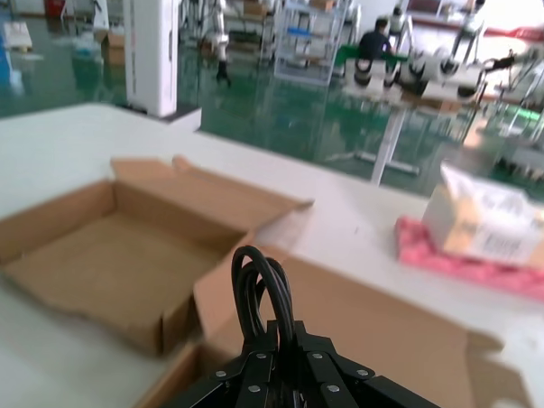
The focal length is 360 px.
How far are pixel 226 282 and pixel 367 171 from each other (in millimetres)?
2484

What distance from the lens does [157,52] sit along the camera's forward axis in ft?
7.046

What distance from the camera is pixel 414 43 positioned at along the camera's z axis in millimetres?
5856

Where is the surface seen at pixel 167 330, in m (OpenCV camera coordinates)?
(-0.096, 0.116, 0.324)

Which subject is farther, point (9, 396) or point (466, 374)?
point (466, 374)

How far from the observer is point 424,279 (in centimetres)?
49.1

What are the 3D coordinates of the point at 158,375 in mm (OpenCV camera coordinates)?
(-105, 158, 326)

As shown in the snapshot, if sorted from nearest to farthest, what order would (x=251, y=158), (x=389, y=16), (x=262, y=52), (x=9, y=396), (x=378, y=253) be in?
(x=9, y=396)
(x=378, y=253)
(x=251, y=158)
(x=389, y=16)
(x=262, y=52)

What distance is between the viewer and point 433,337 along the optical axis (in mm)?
384

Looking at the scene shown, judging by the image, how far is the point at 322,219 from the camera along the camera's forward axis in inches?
23.78

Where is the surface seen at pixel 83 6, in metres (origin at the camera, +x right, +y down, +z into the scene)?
(-3.367, -3.522, 6.287)

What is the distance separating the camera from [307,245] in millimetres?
529

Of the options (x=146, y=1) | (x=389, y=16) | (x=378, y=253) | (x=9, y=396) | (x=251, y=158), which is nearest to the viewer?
(x=9, y=396)

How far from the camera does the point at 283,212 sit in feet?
1.837

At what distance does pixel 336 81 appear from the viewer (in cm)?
591.0

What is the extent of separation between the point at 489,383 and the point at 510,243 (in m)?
0.221

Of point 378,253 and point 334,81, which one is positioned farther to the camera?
point 334,81

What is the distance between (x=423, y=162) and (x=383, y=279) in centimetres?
287.7

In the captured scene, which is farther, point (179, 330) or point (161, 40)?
point (161, 40)

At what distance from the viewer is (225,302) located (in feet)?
1.157

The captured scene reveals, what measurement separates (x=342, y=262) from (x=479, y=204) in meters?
0.211

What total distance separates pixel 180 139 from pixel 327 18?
5.490 m

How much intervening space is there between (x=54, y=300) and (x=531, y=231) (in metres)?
0.573
